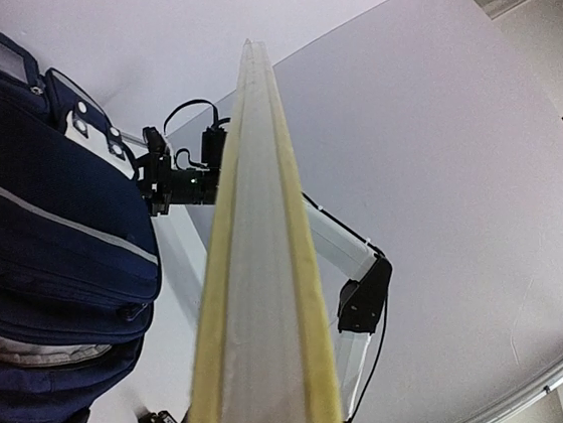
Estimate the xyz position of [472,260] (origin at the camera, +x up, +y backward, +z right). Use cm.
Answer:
(-11.7, -71.2, 44.5)

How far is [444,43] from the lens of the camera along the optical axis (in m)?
0.747

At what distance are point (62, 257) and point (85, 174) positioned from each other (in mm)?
107

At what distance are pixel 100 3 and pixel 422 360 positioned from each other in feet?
3.177

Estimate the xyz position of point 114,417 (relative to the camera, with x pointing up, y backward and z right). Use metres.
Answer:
(-0.251, -0.326, -0.195)

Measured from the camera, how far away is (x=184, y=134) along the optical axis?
88.8 centimetres

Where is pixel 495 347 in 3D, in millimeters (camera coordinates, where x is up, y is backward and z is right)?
(-335, -682, 522)

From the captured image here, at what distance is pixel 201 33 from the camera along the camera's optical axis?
0.605 m

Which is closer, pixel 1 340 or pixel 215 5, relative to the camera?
pixel 1 340

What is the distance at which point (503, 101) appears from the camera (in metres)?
0.703

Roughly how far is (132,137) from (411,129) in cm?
68.2

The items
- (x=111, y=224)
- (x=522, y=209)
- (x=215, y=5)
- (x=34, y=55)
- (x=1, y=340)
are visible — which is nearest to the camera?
(x=1, y=340)

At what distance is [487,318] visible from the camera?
693mm

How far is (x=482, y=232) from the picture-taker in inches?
27.90

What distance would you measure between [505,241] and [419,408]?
45.3 cm

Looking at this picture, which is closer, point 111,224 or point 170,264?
point 111,224

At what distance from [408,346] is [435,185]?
1.254ft

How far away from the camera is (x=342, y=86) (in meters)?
0.810

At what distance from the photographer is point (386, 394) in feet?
2.427

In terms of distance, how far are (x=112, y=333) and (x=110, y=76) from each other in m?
0.526

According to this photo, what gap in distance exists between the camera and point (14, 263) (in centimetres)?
15.9

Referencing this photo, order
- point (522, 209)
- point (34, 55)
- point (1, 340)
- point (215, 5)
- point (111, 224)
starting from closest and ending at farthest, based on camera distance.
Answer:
point (1, 340) → point (111, 224) → point (34, 55) → point (215, 5) → point (522, 209)

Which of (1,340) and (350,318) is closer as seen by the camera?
(1,340)
